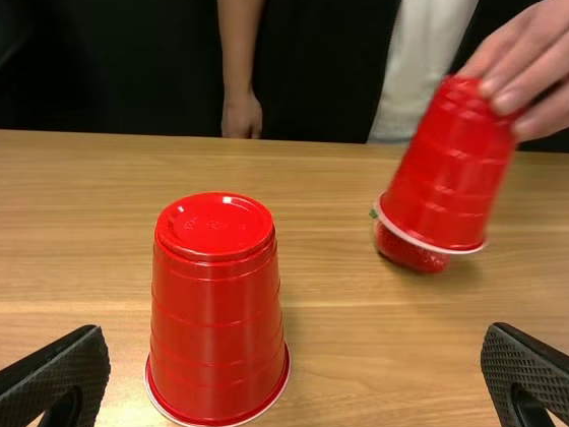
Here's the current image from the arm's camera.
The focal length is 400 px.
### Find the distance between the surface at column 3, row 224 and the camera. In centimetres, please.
38.2 cm

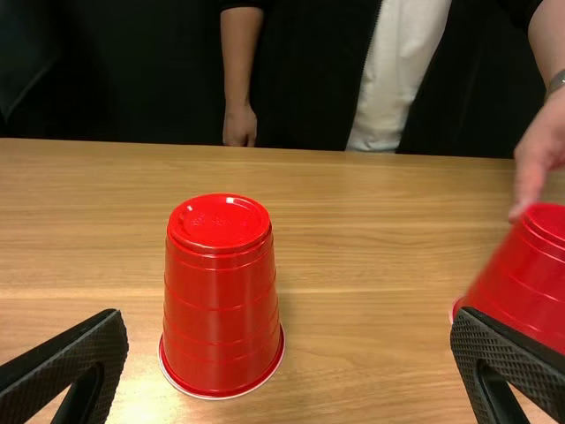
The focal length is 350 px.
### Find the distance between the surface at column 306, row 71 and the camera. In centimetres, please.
61.0 cm

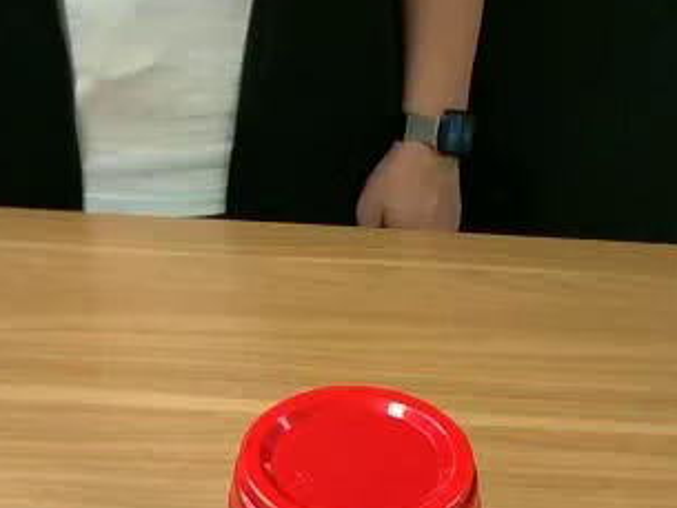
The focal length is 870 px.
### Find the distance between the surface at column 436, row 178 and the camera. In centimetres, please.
67.4 cm

